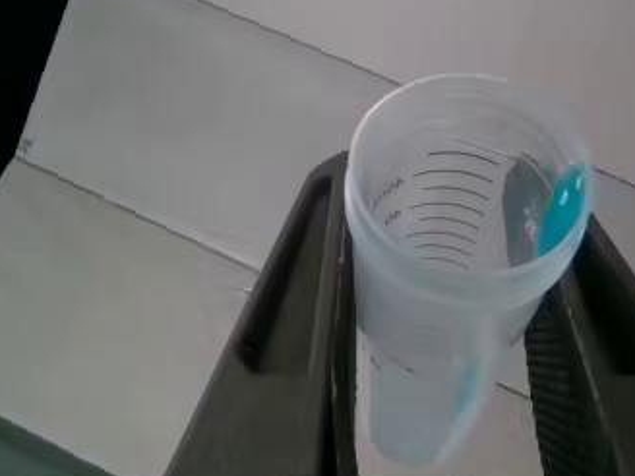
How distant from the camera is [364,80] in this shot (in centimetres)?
111.2

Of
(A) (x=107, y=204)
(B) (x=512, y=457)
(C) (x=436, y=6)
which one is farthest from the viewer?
(A) (x=107, y=204)

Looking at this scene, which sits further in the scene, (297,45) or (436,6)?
(297,45)

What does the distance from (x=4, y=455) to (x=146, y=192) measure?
1644mm

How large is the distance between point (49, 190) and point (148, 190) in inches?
7.81

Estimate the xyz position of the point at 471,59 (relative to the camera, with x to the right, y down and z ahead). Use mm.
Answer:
(240, -279, 944)

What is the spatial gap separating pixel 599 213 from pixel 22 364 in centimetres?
106.6

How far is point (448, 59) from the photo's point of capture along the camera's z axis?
968 millimetres

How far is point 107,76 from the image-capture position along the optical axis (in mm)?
1226

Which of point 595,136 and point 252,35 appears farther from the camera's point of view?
point 252,35

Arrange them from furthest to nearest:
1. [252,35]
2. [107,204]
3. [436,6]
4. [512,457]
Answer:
1. [107,204]
2. [252,35]
3. [512,457]
4. [436,6]

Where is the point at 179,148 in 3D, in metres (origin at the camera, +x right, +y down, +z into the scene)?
(-0.260, -0.173, 1.207)

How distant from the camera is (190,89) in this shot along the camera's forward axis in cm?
119.1

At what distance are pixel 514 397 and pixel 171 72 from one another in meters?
0.861

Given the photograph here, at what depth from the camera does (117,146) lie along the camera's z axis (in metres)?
1.236

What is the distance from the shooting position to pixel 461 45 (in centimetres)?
93.2

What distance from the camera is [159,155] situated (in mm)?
1218

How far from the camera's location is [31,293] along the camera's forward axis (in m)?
1.232

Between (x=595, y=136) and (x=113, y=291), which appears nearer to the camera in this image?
(x=595, y=136)

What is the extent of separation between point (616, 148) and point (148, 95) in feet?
2.781

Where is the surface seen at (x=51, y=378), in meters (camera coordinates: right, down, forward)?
(-0.485, 0.255, 1.207)

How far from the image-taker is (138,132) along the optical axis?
1223mm

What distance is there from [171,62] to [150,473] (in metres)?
0.750
